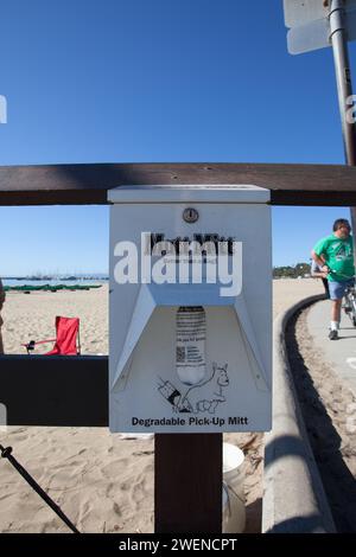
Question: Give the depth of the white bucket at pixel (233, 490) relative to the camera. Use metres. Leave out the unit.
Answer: 1.785

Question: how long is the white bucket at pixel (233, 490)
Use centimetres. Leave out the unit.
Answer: 32.8

